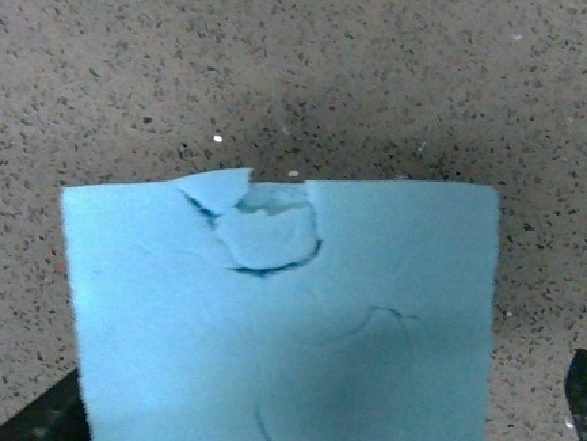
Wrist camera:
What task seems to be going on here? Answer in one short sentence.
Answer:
A gripper seems to be reaching for or handling a light blue, foam-like block.
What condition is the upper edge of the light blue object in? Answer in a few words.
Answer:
Torn and cracked
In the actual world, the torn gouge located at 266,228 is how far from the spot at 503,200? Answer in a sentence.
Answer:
I'd say 147 millimeters.
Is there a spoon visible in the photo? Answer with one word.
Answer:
No
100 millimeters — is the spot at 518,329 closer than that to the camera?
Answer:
No.
